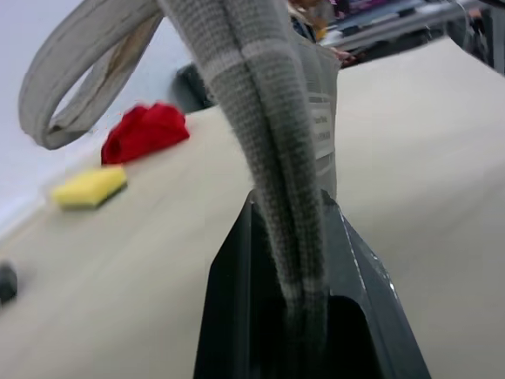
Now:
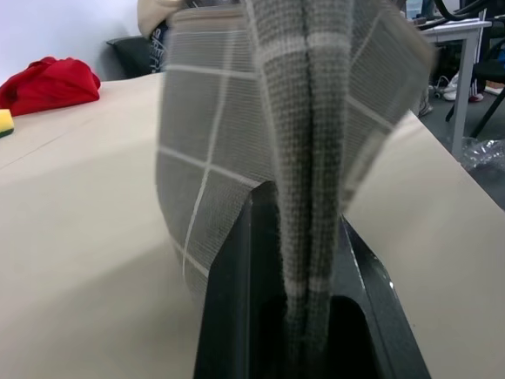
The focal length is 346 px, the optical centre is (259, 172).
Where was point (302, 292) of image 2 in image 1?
on the gripper
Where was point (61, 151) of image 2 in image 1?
[179, 200]
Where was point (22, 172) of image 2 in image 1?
[153, 228]
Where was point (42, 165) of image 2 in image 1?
[168, 218]
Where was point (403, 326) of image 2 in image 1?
on the gripper
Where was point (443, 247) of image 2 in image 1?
out of view
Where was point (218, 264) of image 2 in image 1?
on the gripper
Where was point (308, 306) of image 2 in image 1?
on the gripper
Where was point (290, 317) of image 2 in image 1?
on the gripper
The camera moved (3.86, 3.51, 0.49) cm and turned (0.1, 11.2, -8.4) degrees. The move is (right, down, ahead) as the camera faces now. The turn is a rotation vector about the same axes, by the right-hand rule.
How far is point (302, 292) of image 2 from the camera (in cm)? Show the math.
Same point in image 1: it moves with the camera, so can't triangulate
Estimated depth ≈ 6.0 cm
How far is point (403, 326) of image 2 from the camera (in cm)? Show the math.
Same point in image 1: it moves with the camera, so can't triangulate
Estimated depth ≈ 5.9 cm
